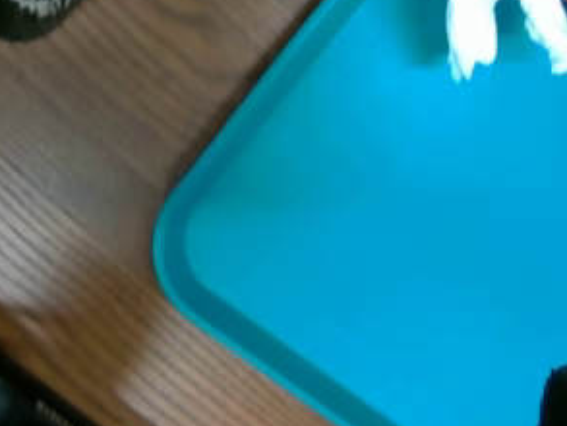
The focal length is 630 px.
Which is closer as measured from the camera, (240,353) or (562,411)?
(562,411)

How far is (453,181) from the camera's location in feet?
1.04

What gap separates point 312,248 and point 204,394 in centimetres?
10.3

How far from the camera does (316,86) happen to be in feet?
0.98

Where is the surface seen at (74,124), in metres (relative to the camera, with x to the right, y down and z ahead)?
(-0.102, -0.043, 0.297)

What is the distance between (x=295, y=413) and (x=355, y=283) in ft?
0.28

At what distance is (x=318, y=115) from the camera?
302 mm

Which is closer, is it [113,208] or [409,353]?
[113,208]

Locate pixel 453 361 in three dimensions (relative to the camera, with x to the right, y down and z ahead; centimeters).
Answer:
(9.1, 7.9, 35.2)

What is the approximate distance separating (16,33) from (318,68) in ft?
0.46

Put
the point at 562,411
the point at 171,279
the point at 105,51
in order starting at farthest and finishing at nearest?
the point at 171,279
the point at 105,51
the point at 562,411

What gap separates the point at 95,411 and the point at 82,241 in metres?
0.10

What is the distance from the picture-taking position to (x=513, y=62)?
11.85 inches

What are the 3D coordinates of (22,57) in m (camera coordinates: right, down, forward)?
(-0.124, -0.073, 0.285)

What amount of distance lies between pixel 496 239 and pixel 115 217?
7.65 inches

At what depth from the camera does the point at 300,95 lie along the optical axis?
0.30 m

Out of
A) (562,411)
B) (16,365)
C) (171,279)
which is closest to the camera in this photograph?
(562,411)

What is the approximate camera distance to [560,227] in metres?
0.33

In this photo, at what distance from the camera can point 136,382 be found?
345 mm

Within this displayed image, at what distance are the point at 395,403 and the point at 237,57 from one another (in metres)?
0.21

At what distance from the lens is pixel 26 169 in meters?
0.30

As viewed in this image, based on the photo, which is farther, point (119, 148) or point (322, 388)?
point (322, 388)

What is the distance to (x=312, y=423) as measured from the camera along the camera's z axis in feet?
1.19
